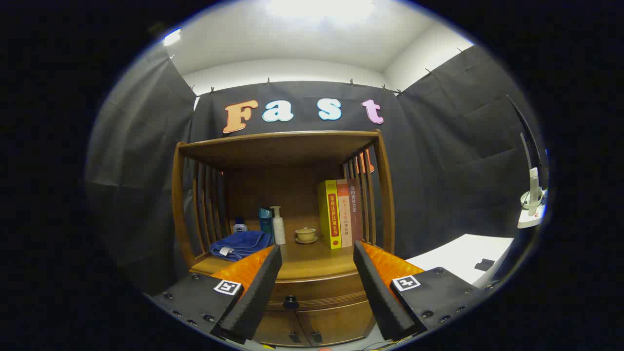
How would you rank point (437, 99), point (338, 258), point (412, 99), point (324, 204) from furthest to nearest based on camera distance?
point (412, 99)
point (437, 99)
point (324, 204)
point (338, 258)

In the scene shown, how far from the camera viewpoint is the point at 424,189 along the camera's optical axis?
117.9 cm

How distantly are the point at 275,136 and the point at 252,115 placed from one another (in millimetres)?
967

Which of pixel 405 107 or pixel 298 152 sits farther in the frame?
pixel 405 107

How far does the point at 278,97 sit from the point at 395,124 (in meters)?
1.117

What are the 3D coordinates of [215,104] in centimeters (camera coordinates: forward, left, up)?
(102.7, 88.4, 78.2)

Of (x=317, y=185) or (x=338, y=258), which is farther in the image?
(x=317, y=185)

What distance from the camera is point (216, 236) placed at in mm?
493

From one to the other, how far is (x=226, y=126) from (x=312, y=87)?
87.5 cm

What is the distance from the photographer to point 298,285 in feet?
1.015

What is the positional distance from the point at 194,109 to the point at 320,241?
147.6 centimetres

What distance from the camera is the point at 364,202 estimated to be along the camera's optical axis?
1.708 feet

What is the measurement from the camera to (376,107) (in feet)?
4.362

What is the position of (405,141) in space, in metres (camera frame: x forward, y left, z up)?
(1.280, -0.836, 0.437)

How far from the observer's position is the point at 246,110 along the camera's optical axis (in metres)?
1.092

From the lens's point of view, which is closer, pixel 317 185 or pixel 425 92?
pixel 317 185

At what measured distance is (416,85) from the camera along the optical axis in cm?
113.1

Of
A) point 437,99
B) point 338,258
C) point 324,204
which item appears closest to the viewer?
point 338,258

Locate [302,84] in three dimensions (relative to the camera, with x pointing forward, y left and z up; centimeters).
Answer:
(125.1, 13.1, 106.4)

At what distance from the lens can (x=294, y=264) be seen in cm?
40.6

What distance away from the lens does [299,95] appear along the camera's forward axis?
47.99 inches

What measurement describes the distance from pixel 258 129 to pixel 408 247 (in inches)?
65.98

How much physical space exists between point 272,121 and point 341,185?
2.973ft
